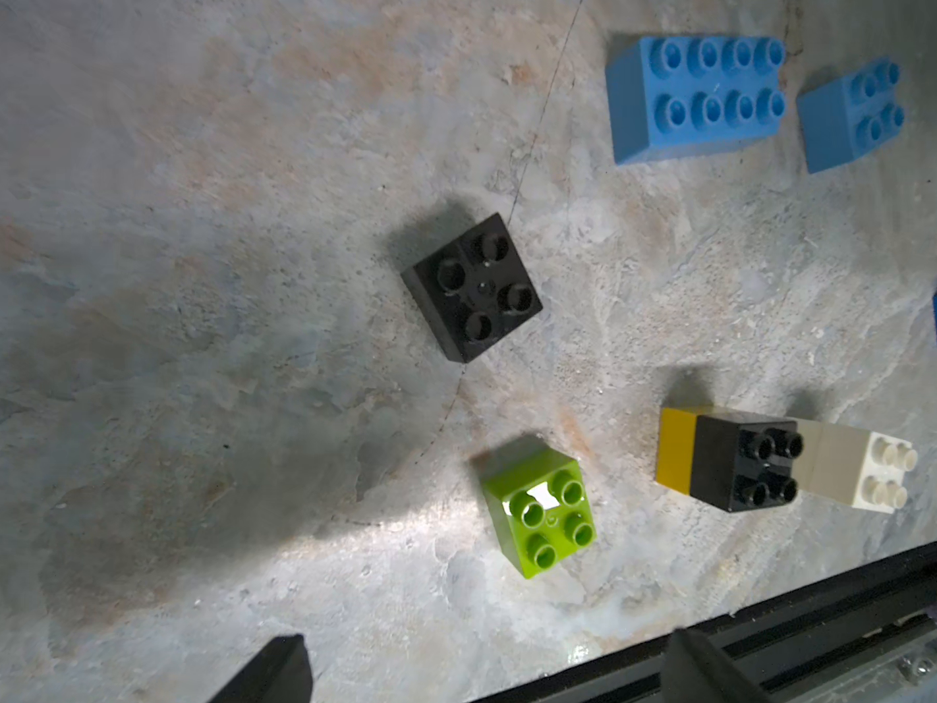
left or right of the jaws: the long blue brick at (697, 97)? right
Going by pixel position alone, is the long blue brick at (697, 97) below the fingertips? no
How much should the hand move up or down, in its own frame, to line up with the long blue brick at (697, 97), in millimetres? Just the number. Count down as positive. -107
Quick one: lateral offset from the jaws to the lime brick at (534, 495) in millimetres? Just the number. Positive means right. 17
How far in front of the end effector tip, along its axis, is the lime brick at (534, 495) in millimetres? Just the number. 61
